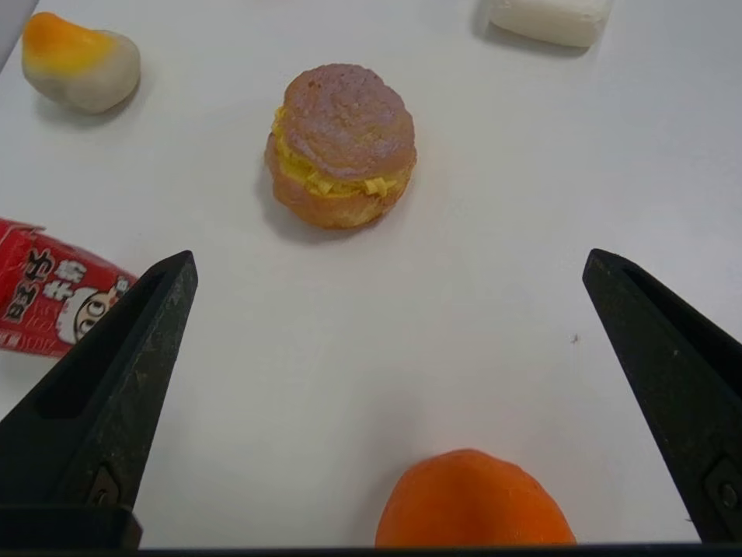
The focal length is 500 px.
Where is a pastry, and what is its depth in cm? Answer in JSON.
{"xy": [340, 143], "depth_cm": 22.0}
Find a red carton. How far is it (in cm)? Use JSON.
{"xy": [22, 293], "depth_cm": 20.1}
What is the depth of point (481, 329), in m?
0.244
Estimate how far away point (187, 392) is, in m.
0.258
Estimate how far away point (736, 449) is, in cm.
7.4
